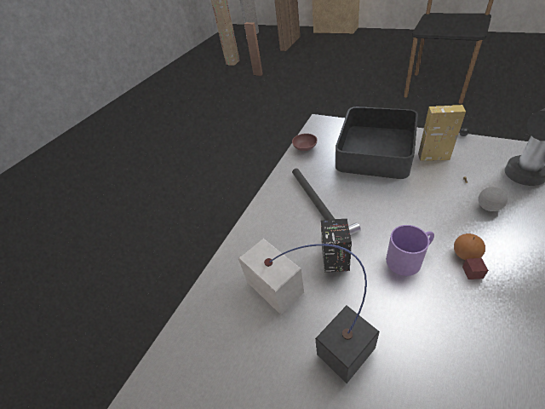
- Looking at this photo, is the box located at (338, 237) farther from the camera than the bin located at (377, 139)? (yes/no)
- no
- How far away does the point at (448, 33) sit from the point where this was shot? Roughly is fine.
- It's 2.07 metres away.
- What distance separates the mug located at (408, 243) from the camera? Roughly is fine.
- It's 0.82 metres away.
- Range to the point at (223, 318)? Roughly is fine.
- The point at (223, 318) sits about 0.77 metres away.
